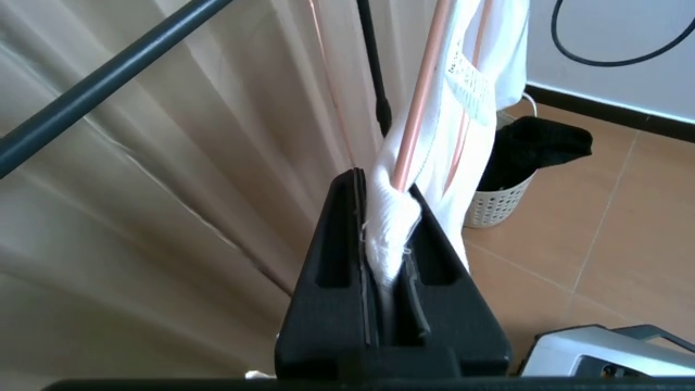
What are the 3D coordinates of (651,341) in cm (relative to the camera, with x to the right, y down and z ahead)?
(79.8, 37.8, 90.8)

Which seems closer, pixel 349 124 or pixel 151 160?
pixel 151 160

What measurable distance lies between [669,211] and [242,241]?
148.2 cm

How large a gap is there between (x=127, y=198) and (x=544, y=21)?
162.2 cm

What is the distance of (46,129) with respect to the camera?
281 millimetres

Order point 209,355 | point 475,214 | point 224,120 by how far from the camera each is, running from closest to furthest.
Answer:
1. point 224,120
2. point 209,355
3. point 475,214

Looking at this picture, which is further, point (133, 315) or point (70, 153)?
point (133, 315)

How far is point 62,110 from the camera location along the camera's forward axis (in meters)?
0.286

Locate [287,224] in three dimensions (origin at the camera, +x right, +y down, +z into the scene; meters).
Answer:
(-0.165, 0.081, 1.024)

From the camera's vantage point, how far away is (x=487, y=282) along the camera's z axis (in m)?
1.296

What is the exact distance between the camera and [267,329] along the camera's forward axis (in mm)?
1193

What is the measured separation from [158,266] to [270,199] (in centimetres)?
30.7

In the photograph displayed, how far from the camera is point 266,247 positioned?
100.0cm

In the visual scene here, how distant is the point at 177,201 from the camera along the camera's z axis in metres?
0.688

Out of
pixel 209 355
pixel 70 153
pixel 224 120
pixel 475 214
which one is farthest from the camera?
pixel 475 214

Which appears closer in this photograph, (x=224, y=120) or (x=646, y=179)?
(x=224, y=120)

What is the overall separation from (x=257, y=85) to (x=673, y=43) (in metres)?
1.449

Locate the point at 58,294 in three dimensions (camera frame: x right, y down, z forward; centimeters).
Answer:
(-46.9, 16.2, 57.4)

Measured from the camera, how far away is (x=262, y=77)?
2.305ft

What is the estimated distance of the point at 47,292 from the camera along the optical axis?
558 millimetres

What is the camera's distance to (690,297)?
1109 mm

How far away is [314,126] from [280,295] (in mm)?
577

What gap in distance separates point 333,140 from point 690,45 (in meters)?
1.279
